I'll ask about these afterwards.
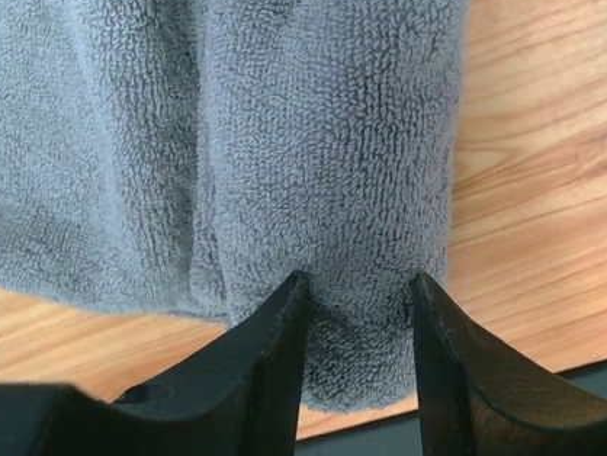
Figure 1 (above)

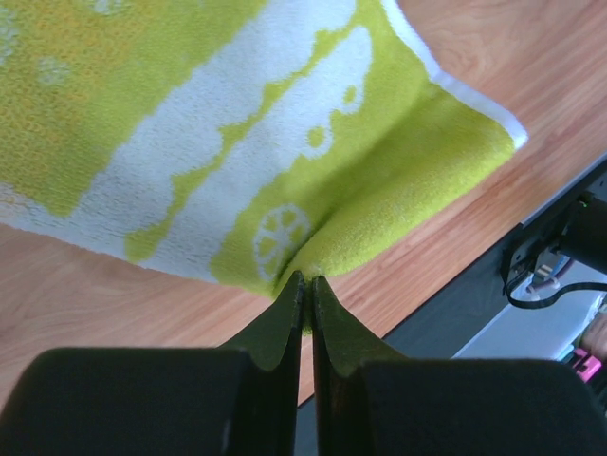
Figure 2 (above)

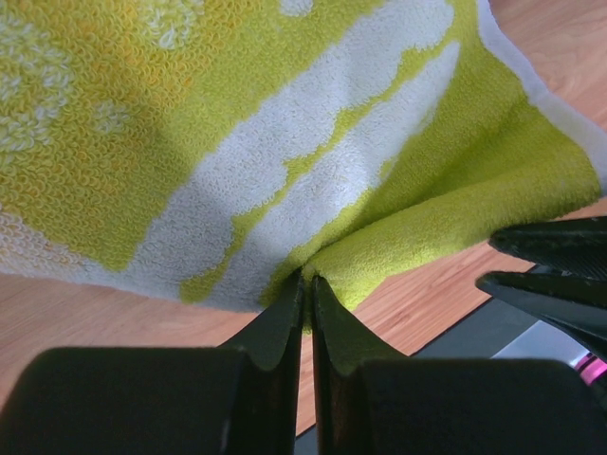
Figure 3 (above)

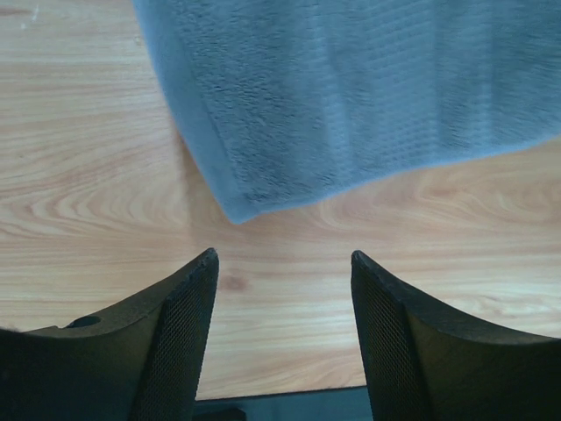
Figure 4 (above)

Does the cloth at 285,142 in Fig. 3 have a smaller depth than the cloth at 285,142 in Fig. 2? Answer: Yes
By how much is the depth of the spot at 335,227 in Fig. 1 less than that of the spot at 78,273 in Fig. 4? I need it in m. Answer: 0.041 m
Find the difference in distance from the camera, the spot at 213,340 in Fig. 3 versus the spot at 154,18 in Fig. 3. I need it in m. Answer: 0.082 m
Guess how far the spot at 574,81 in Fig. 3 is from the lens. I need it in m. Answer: 0.178 m
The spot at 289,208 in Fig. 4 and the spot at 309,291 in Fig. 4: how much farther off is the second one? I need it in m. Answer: 0.033 m
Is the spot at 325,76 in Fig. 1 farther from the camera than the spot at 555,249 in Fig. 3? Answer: Yes
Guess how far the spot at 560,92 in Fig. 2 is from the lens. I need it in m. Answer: 0.264 m
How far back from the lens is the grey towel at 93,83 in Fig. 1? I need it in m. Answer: 0.153 m
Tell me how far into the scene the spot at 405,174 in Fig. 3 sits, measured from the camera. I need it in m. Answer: 0.133 m
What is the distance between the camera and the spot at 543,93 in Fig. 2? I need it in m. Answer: 0.250 m
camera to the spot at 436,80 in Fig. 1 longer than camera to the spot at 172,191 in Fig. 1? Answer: No
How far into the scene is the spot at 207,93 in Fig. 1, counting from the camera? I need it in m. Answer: 0.148 m
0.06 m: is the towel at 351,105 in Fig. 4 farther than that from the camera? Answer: Yes
